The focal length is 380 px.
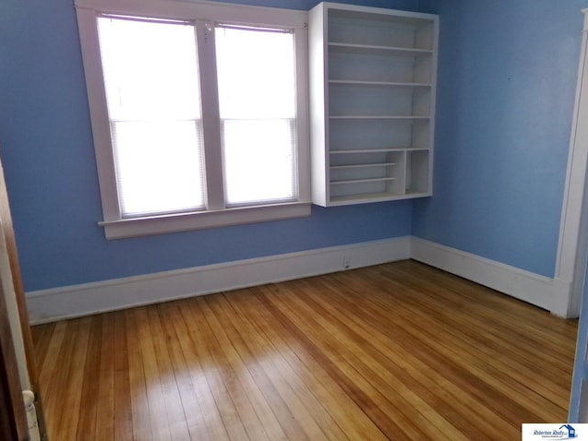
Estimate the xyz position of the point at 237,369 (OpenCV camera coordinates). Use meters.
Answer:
(-0.35, 0.92, 2.33)

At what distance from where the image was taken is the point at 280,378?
7.32 ft

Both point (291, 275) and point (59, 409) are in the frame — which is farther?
point (291, 275)

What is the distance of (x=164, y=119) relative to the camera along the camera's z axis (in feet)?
10.3

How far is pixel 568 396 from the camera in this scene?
1.99 m

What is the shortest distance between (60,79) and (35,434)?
2883 mm

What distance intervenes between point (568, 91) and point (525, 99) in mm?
313

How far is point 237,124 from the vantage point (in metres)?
3.39

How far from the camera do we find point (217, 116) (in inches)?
129

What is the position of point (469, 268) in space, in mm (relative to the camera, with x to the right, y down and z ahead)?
(1689, 458, 3654)

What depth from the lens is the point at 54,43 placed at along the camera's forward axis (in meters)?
2.75

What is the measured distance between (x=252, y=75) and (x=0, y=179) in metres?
3.00

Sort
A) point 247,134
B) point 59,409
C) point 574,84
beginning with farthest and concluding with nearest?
point 247,134
point 574,84
point 59,409

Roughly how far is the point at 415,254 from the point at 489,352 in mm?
1954

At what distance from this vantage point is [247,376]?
2.26 metres

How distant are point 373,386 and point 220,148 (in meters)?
2.25

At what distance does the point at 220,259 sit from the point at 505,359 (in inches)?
93.8

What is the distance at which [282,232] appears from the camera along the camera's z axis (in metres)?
3.76

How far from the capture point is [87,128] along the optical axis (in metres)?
2.94

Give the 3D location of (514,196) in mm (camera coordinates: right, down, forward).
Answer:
(1843, -197, 3170)

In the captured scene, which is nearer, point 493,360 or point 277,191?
point 493,360

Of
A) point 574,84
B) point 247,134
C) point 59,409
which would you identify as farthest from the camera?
point 247,134
